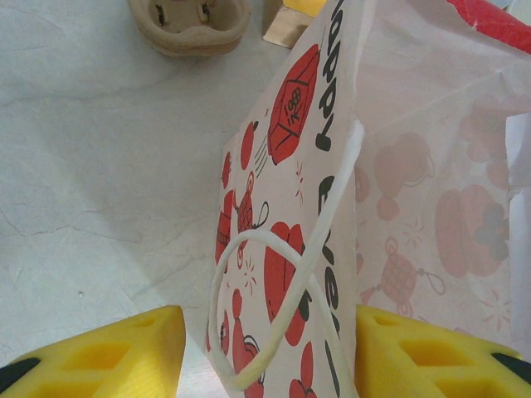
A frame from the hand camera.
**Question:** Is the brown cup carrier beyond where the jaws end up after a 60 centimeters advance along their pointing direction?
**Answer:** No.

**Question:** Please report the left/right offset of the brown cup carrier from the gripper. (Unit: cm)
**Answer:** 5.0 centimeters left.

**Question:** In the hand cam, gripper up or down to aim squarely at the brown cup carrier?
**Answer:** Up.

